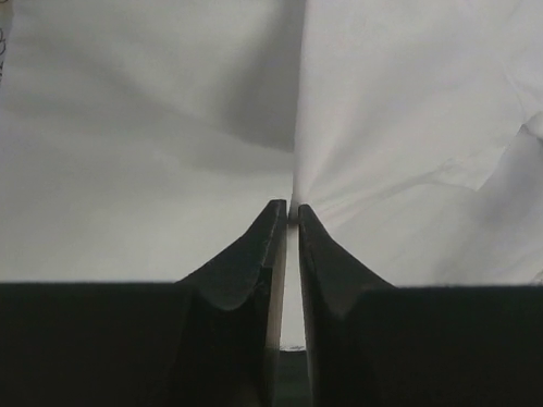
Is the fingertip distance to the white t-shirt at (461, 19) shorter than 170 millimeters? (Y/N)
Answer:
Y
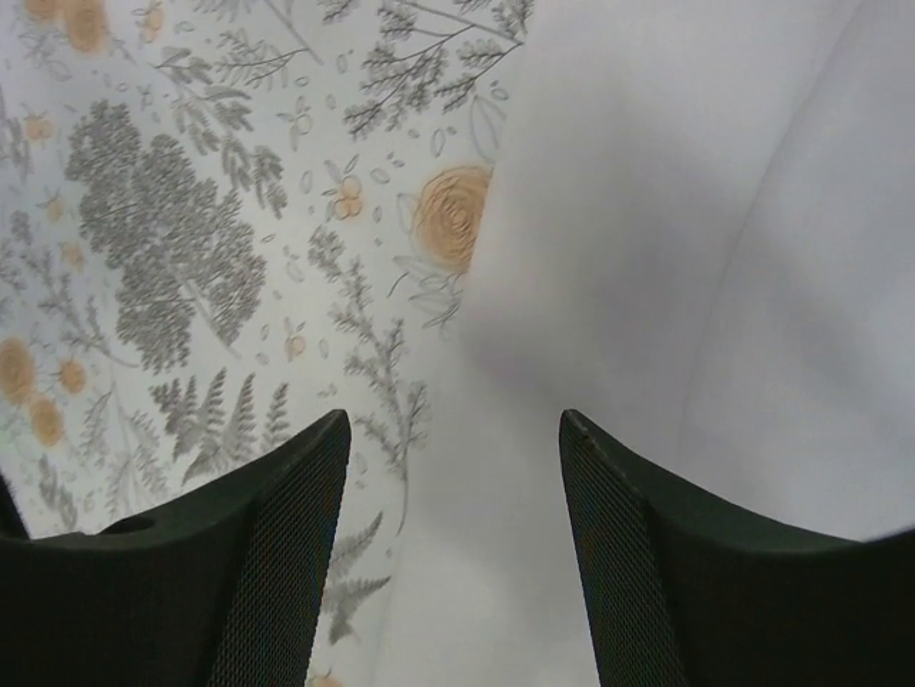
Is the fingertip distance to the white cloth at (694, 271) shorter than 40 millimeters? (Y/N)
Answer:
N
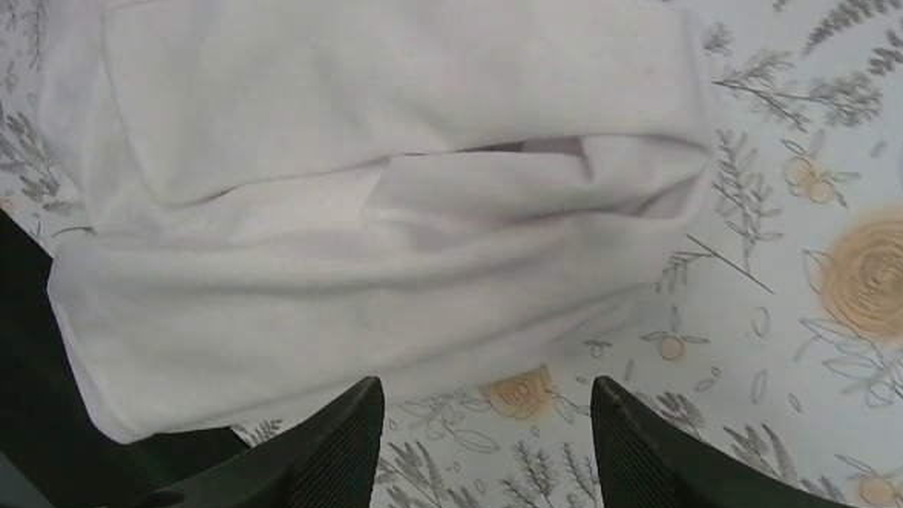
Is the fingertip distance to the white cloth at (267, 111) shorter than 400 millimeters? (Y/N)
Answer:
Y
